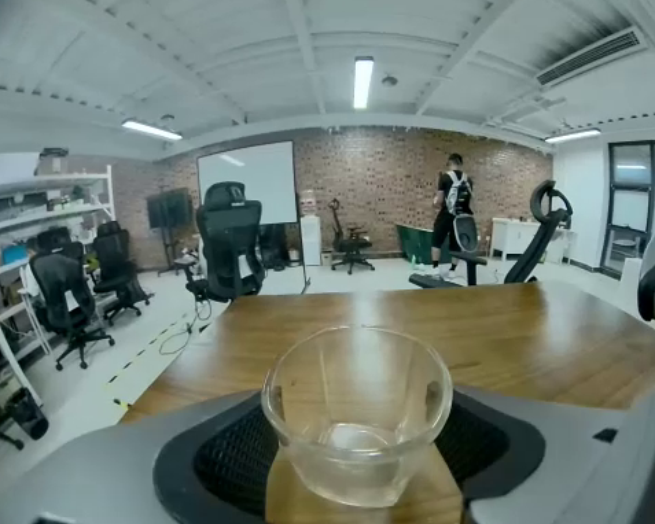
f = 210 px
Input: How far off is pixel [393, 147] from whoever took this picture? No need to be exact.
Output: Its depth is about 3.5 meters.
Input: Does pixel [320, 324] fall at a range of less than 0.23 meters from the camera? Yes or no?
Output: No
Input: Which would the camera see as farther away: pixel [209, 292] or pixel [365, 95]?
Output: That would be pixel [365, 95].
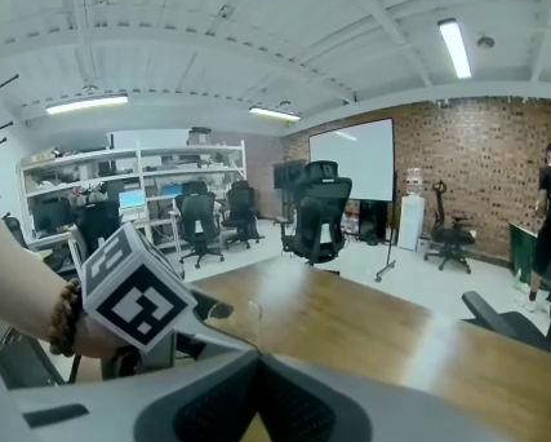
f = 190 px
Input: How far off is pixel [330, 91] from whoever took this picture? No need to be exact.
Output: Its depth is about 3.3 meters.
Input: Does pixel [377, 153] fall at a range of less than 4.8 meters from the camera? Yes or no?
Output: Yes
Input: Which would the camera see as farther away: pixel [275, 211] or pixel [243, 200]?
Output: That would be pixel [275, 211].
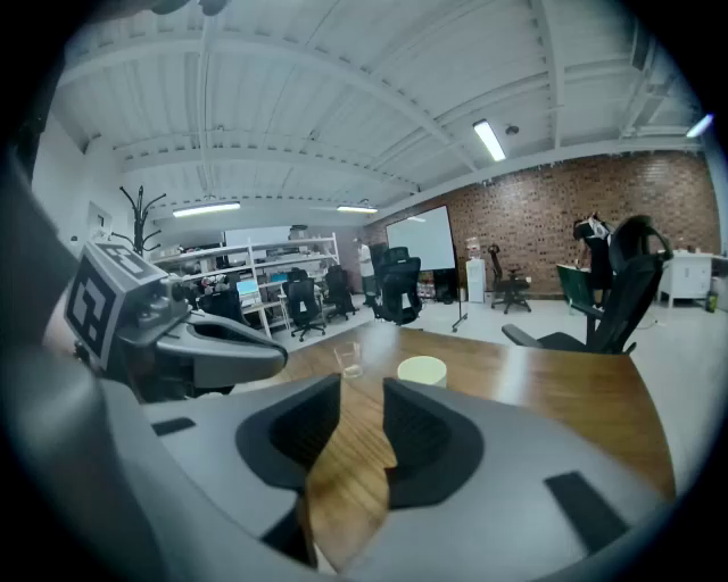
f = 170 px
Input: How far off is pixel [367, 163] from whoever took this picture? No need to be exact.
Output: Its depth is about 2.7 meters.
Input: Does pixel [419, 249] fall at a range of less than 4 meters from the camera? Yes or no?
Output: Yes
Input: Which would the camera see as farther away: pixel [514, 201] or pixel [336, 259]?
Output: That would be pixel [336, 259].
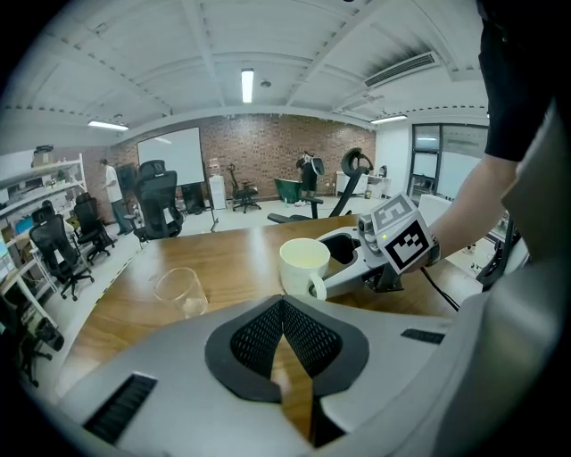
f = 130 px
Input: How far off is pixel [194, 123] from whoever took this picture? No need to be exact.
Output: Its depth is about 2.7 meters.
Input: Does pixel [340, 236] fall at a range of less than 0.4 meters from the camera? Yes or no?
Output: Yes
Input: Which would the camera see as farther away: pixel [228, 118] or pixel [315, 132]?
Output: That would be pixel [315, 132].
